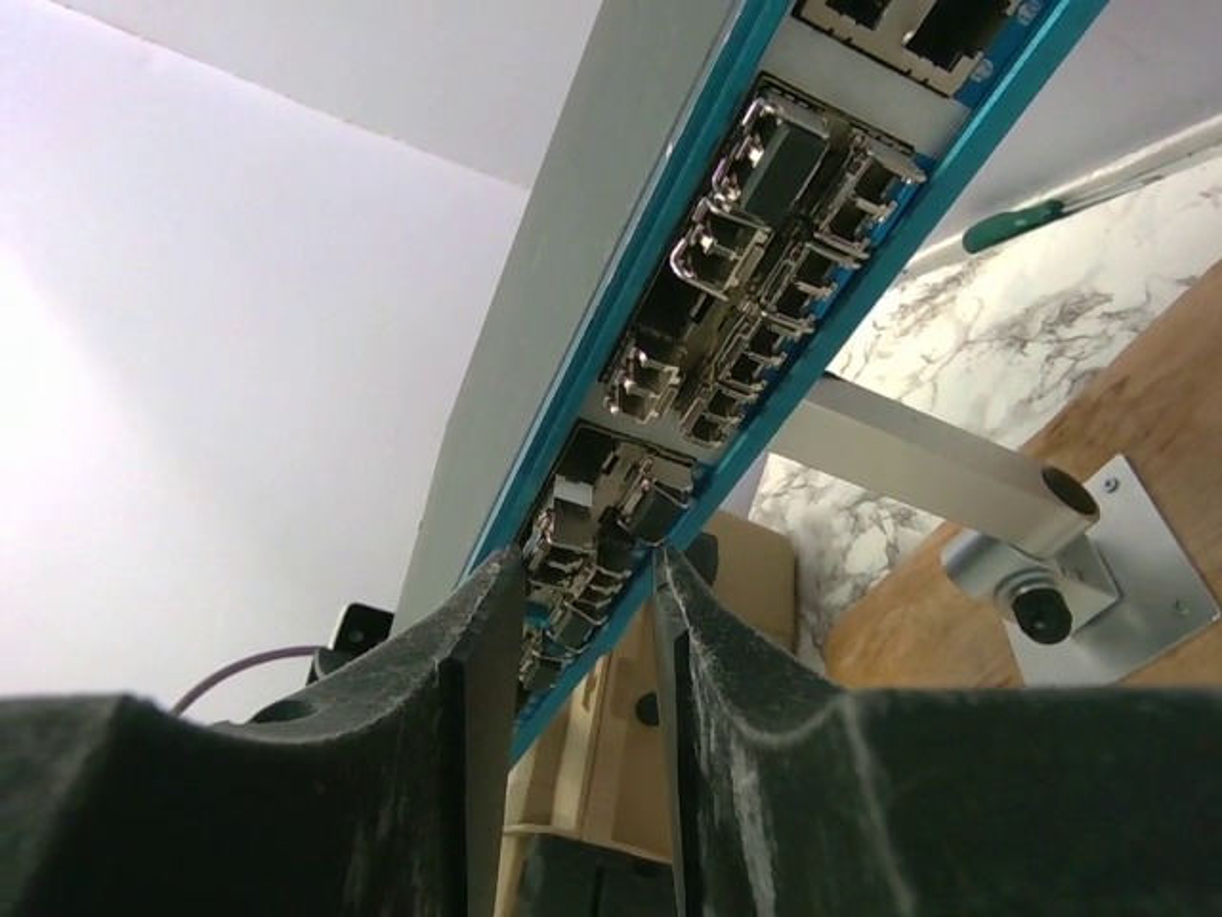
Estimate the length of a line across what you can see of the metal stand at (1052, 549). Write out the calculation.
Real size ≈ 16.5 cm
Edges: (885, 398), (1164, 651)
Size in the image = √((1164 − 885)² + (651 − 398)²) = 377 px
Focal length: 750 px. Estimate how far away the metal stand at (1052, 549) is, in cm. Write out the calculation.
Distance from the camera = focal length × real size ÷ size in the image = 750 × 16.5 ÷ 377 = 32.8 cm
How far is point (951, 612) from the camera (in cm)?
45.4
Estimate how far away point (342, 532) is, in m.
0.815
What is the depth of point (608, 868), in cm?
45.0
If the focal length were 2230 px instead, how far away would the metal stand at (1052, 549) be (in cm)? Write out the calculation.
Distance from the camera = focal length × real size ÷ size in the image = 2230 × 16.5 ÷ 377 = 97.6 cm
